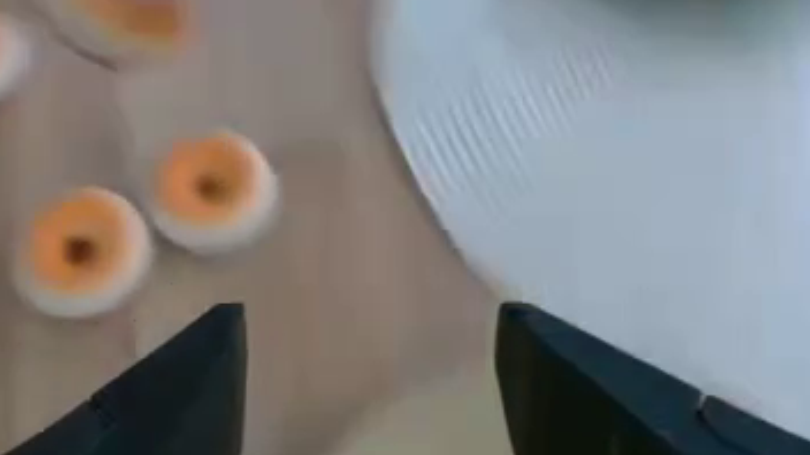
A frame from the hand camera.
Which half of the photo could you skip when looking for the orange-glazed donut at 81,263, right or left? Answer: Right
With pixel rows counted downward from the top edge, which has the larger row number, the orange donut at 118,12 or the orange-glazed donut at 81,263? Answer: The orange-glazed donut
